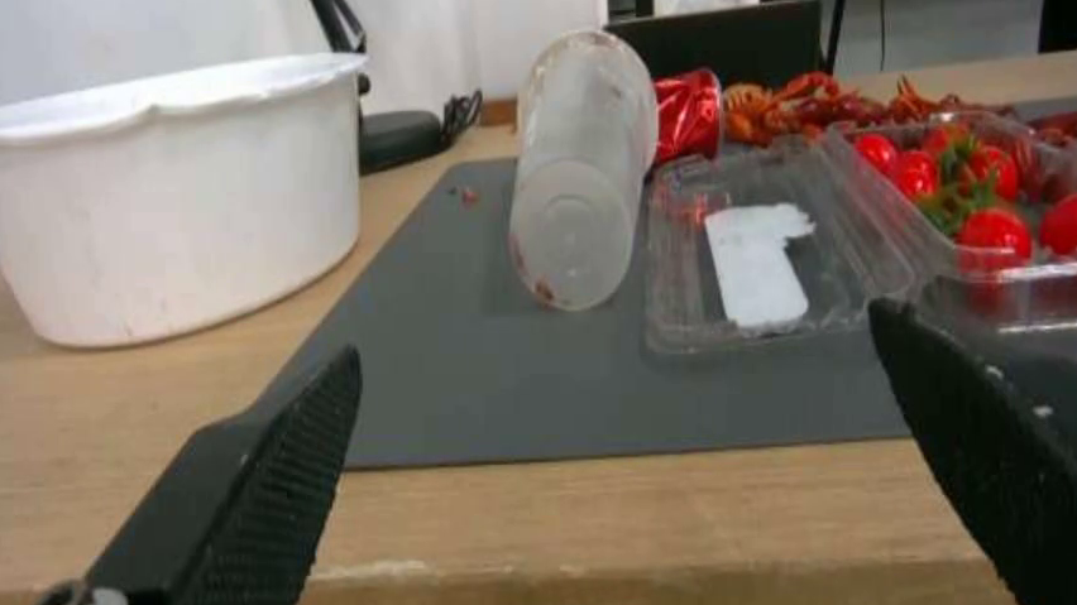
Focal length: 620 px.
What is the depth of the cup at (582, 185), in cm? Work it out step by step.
True size ≈ 14.3 cm
Opposite edges: (574, 310), (594, 32)
Size in pixels = √((594 − 574)² + (310 − 32)²) = 279 px
Depth = focal length × true size / size in pixels = 620 × 14.3 / 279 = 31.8 cm
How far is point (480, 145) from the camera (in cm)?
65.9
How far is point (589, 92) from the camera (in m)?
0.32
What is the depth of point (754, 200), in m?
0.36
